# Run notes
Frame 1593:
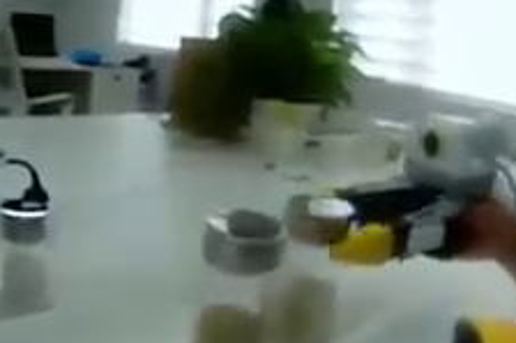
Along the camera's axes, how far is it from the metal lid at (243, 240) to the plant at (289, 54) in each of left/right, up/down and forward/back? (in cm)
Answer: Right: 15.3cm; up: 22.1cm; forward: 78.4cm
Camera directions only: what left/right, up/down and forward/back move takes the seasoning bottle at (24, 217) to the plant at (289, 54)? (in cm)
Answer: Right: 32.2cm; up: 22.5cm; forward: 71.6cm
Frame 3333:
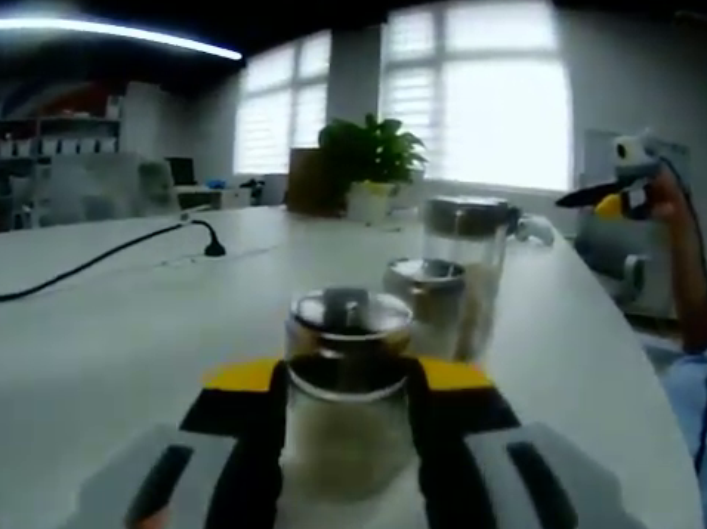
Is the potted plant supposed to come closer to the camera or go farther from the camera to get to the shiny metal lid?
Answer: Closer
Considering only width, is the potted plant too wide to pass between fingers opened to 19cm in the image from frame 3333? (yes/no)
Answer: Yes
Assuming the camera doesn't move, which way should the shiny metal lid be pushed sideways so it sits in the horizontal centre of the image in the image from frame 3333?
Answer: Left
